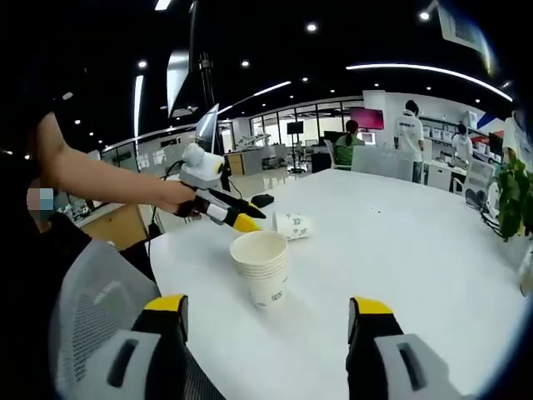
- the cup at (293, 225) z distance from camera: 38.8 cm.
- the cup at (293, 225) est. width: 5.7 cm.
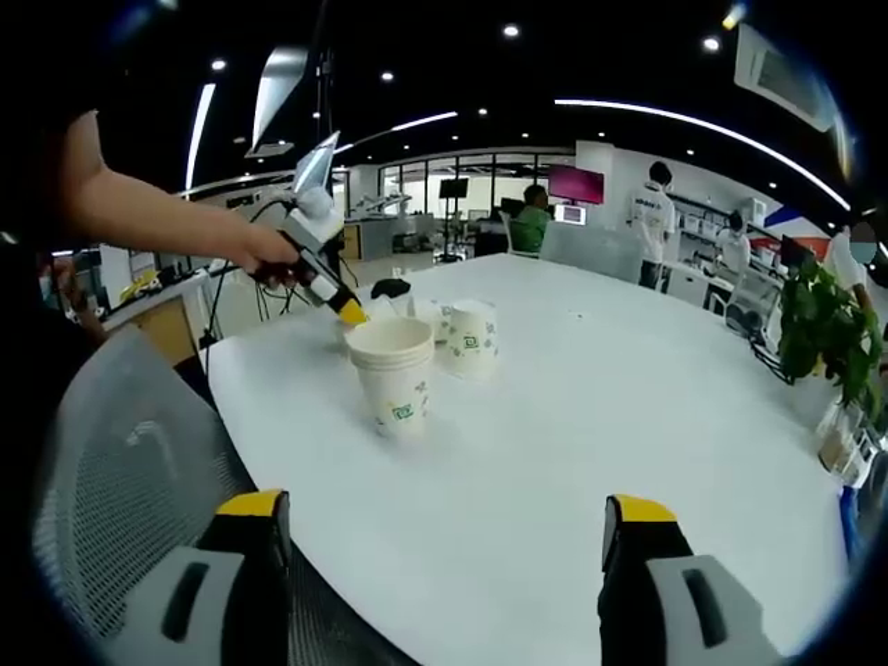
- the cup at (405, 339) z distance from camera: 26.3 cm.
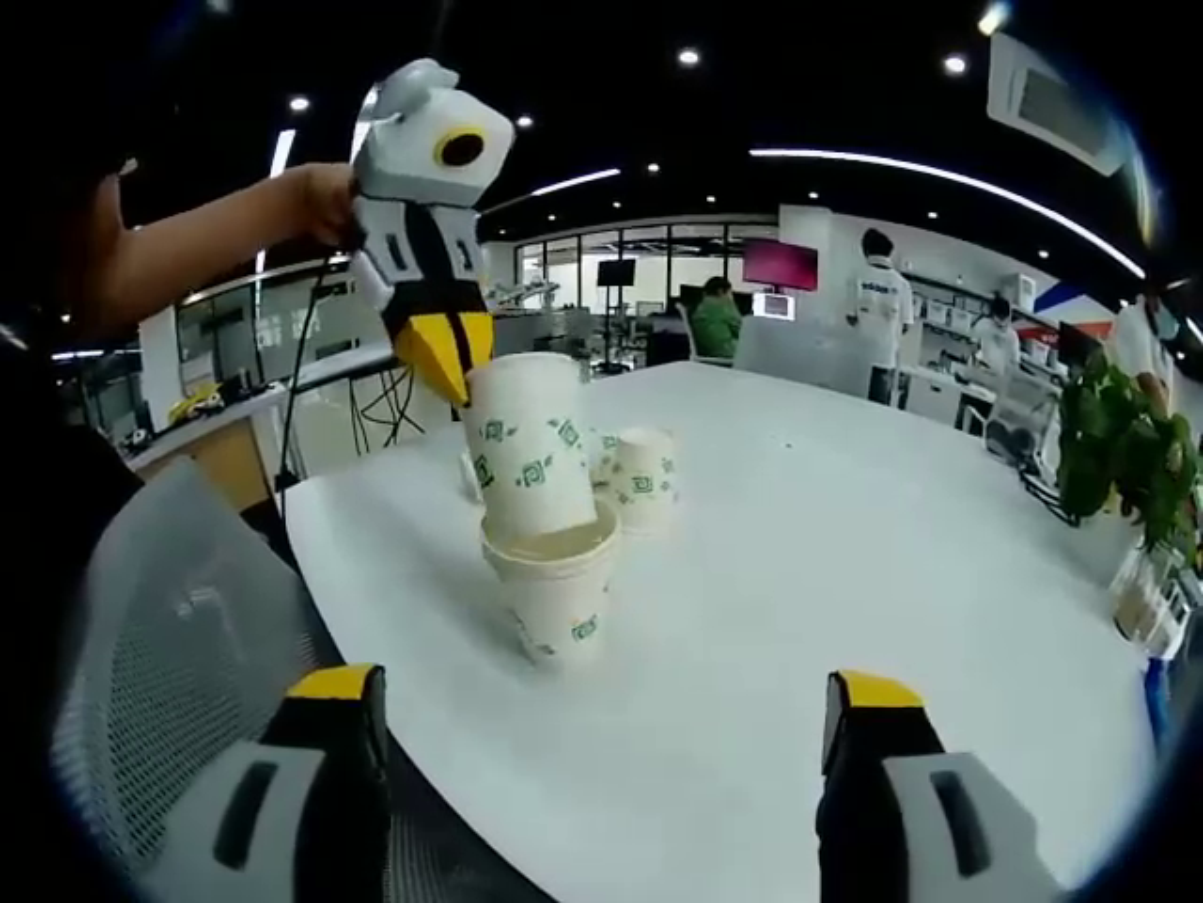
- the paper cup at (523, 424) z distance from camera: 17.8 cm.
